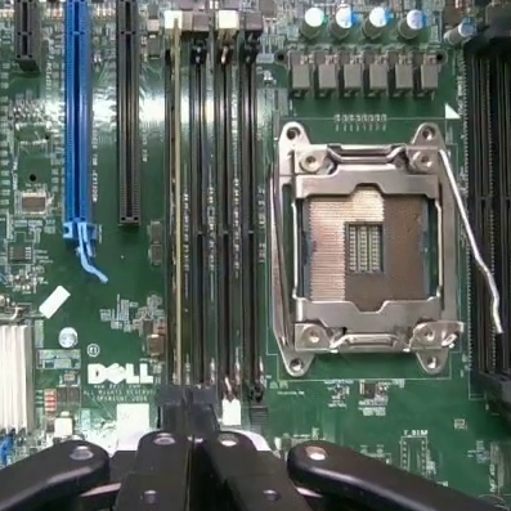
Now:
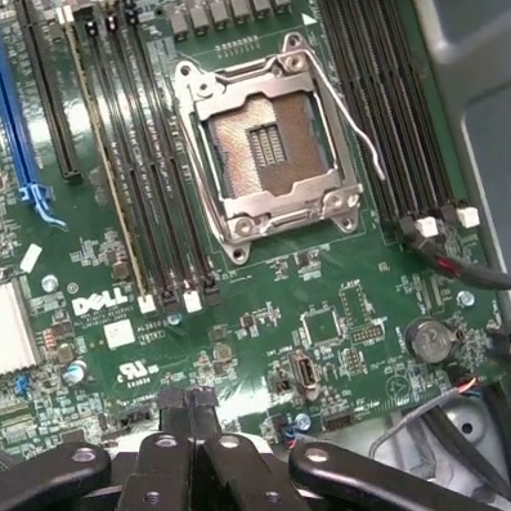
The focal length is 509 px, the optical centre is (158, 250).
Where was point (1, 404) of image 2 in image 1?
out of view
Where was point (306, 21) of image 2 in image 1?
[449, 114]
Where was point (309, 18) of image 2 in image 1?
[452, 112]
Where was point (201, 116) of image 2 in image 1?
[298, 193]
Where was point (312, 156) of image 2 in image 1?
[414, 274]
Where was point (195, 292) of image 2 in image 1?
[236, 399]
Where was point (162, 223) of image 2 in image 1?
[218, 304]
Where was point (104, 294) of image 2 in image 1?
[128, 367]
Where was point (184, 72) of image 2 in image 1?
[290, 135]
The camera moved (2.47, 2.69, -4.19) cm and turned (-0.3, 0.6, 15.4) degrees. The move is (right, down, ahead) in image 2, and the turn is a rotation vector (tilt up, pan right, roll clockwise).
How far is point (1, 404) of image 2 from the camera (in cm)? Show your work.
Same point in image 1: out of view, so can't triangulate
Depth by eye: about 24.7 cm
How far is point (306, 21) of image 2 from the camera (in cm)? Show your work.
Same point in image 1: (449, 114)
Lens distortion: small
With the camera's turn undone = (449, 114) rotated by (0.3, -0.6, -15.4) degrees = (396, 40)
Parallax in x = 396 - 306 = 90 px
Pixels from centre = 396 - 158 = 238 px
Depth = (focal length * move right - pixels from centre * move ahead) / parallax = (509 * 2.47 - 238 * (-4.19)) / 90 = (1257.23 - (-997.22)) / 90 = 2254.45 / 90 = 25.0 cm
